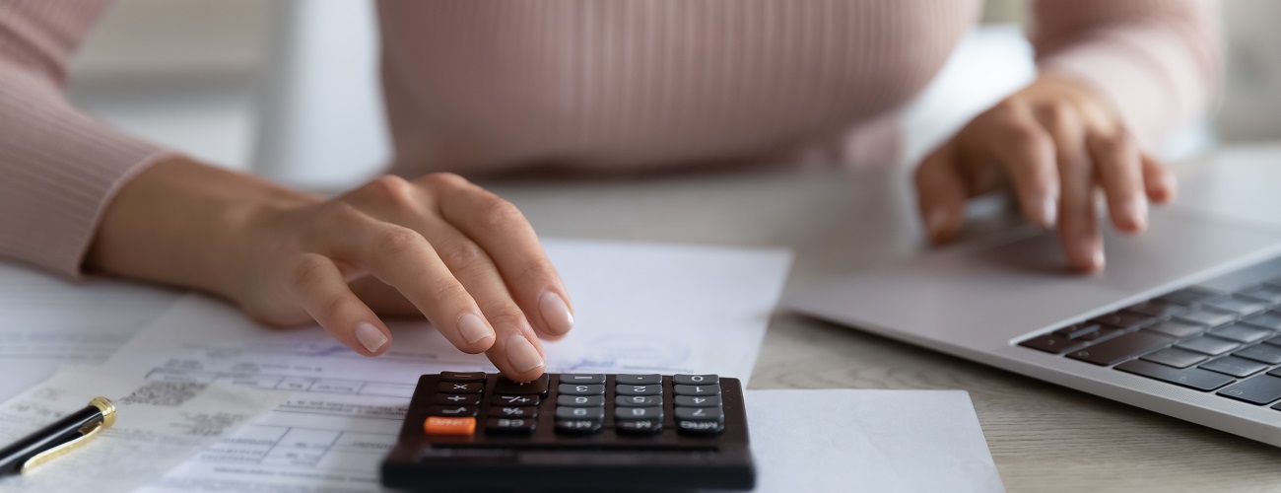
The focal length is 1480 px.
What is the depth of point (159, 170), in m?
0.597
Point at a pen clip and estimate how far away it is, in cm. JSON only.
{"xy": [76, 441], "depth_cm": 43.2}
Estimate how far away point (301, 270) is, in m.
0.505
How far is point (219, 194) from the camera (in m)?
0.580
